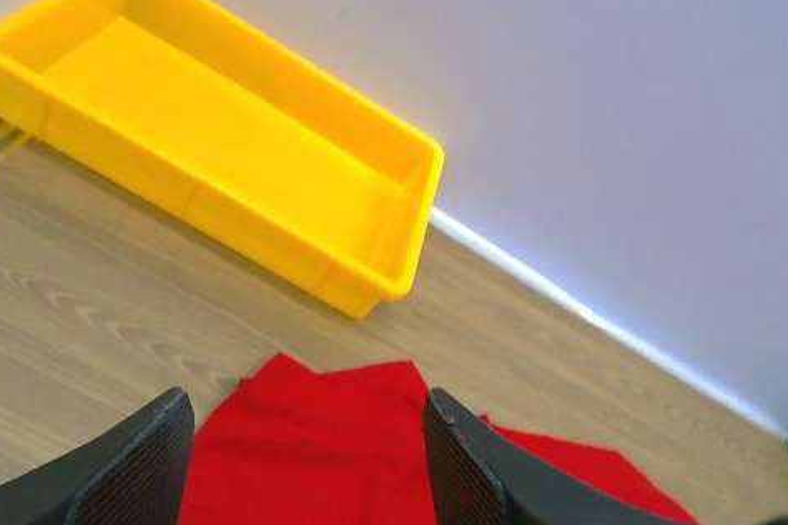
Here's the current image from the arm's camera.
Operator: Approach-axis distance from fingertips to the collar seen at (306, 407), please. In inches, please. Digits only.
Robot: 7
